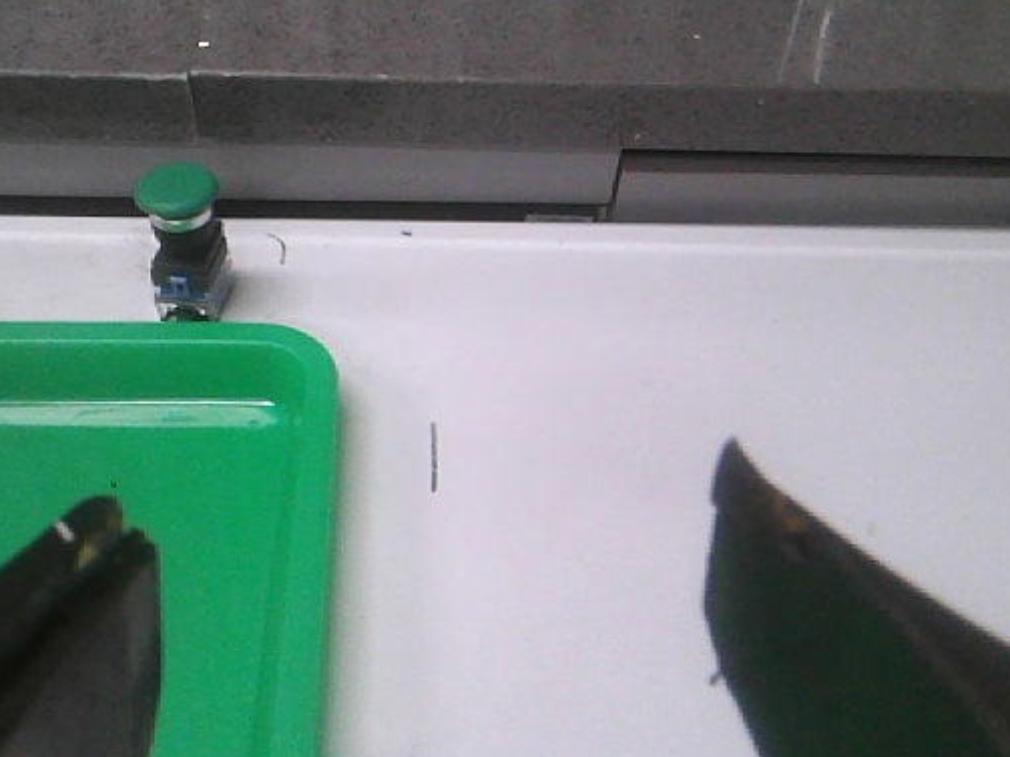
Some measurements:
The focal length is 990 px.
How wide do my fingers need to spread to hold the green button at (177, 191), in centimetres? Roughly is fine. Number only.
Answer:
4
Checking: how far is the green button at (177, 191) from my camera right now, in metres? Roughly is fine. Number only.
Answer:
0.46
